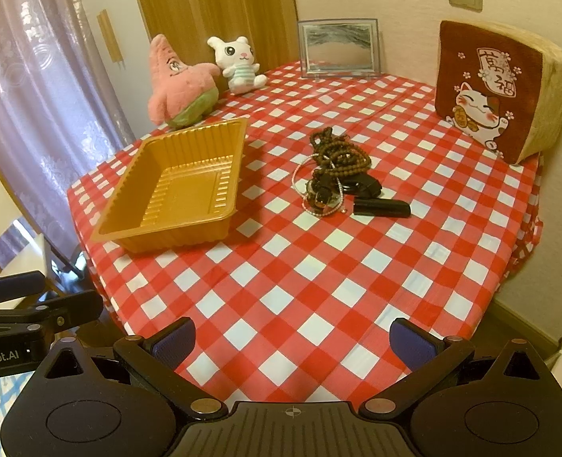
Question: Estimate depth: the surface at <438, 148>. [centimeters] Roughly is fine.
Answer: 46 cm

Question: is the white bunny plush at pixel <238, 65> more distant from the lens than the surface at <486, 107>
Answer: yep

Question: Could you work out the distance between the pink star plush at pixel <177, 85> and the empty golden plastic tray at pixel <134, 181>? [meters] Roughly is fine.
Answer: 0.28 m

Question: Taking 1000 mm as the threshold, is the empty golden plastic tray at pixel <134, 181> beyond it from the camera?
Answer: nope

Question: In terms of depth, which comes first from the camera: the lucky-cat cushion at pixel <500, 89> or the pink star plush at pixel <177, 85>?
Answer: the lucky-cat cushion

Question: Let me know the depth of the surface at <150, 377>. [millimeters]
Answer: 65 mm

